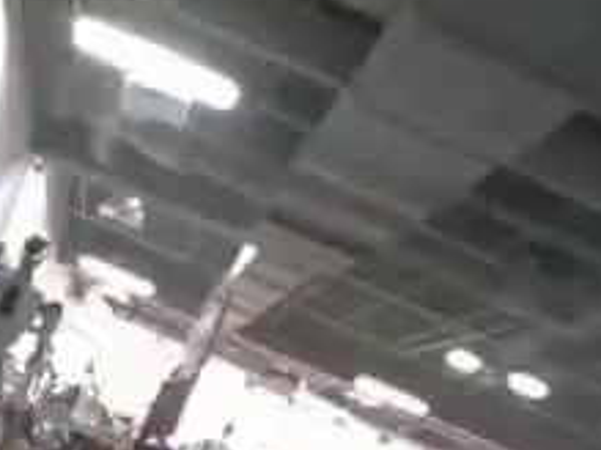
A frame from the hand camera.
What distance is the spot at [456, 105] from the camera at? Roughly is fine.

about 20 feet

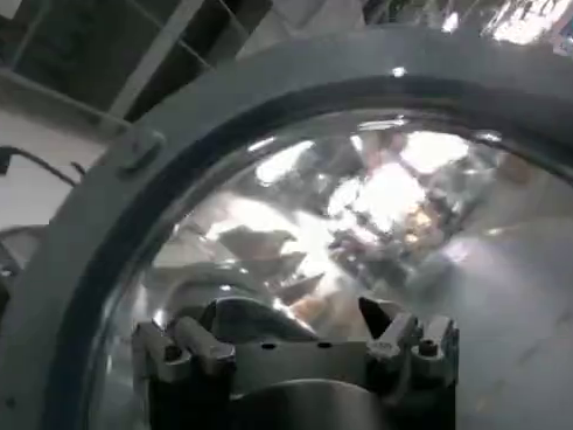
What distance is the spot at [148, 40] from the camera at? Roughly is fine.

about 14 feet

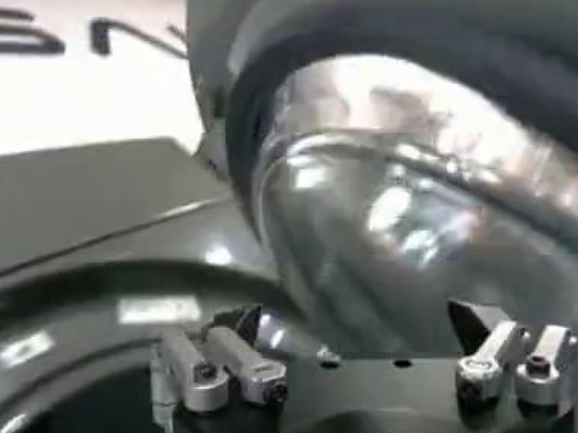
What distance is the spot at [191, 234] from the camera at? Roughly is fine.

about 2 feet

